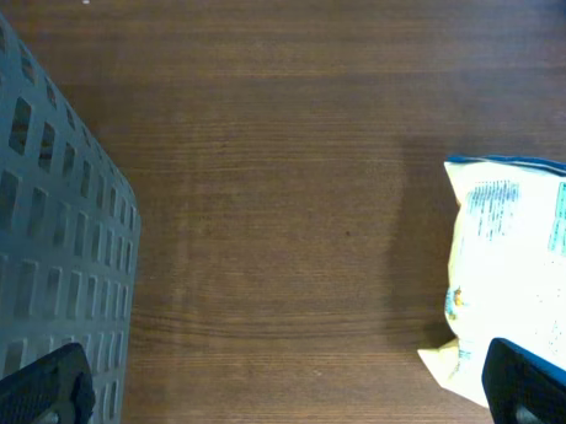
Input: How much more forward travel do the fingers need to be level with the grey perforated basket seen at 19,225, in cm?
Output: about 9.3 cm
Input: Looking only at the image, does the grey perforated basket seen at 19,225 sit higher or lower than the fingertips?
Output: higher
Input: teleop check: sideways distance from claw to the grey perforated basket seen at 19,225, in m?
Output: left by 0.125 m
